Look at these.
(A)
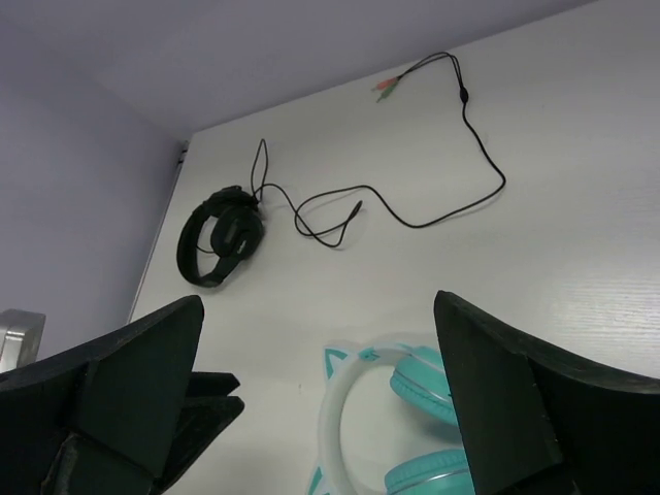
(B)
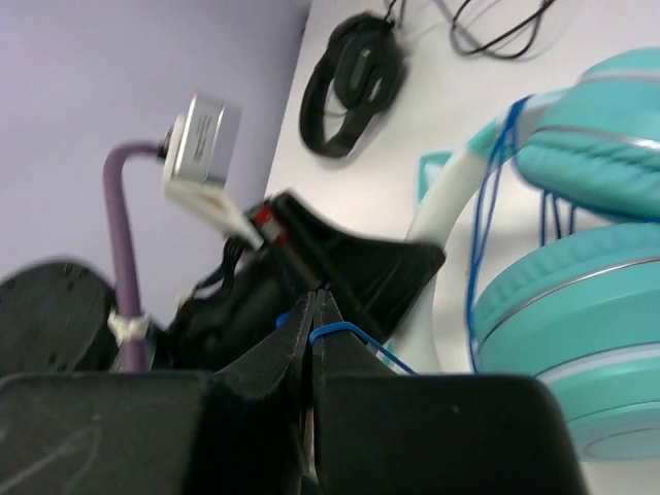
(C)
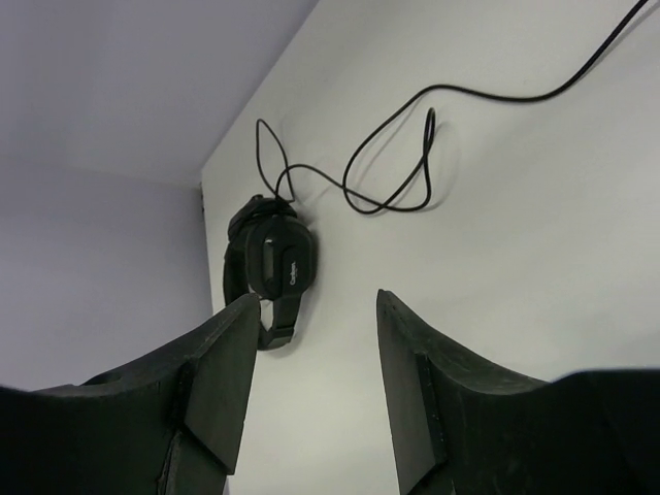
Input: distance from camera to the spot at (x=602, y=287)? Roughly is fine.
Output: 23 cm
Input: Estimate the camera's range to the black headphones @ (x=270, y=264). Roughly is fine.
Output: 40 cm
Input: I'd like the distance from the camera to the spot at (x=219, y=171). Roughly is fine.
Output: 68 cm
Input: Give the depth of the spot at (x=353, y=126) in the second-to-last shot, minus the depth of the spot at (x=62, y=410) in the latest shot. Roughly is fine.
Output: 42 cm
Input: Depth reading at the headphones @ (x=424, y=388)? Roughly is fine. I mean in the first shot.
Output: 36 cm
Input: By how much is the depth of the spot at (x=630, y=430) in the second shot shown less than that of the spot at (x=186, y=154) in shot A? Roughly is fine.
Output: 83 cm
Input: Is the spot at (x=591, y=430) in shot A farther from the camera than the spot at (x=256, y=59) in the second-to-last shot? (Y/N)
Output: N
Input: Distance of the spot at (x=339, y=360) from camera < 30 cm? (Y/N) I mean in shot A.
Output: N
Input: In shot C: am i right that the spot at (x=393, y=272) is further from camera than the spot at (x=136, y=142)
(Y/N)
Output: N
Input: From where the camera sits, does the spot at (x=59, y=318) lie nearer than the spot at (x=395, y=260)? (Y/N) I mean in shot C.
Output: N
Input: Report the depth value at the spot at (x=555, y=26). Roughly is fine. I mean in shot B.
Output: 33 cm
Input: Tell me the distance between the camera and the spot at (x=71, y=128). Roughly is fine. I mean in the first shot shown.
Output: 78 cm
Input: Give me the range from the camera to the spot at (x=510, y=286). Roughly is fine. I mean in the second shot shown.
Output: 15 cm
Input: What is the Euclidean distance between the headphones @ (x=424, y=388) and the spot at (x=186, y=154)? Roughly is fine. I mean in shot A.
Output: 80 cm
